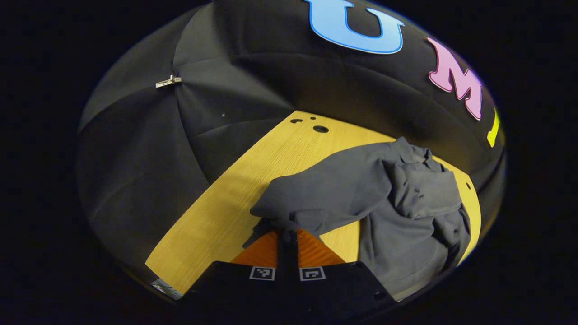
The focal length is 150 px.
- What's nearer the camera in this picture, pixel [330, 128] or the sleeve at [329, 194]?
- That would be the sleeve at [329, 194].
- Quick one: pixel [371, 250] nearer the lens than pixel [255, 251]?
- no
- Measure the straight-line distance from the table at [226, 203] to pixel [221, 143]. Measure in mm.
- Estimated: 405 mm.
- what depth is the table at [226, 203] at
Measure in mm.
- Roughly 238 mm.
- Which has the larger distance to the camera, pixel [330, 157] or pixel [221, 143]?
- Looks like pixel [221, 143].
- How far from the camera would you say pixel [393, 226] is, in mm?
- 186 mm from the camera.
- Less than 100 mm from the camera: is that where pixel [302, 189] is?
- no
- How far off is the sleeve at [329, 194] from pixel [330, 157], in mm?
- Around 109 mm, point to point.
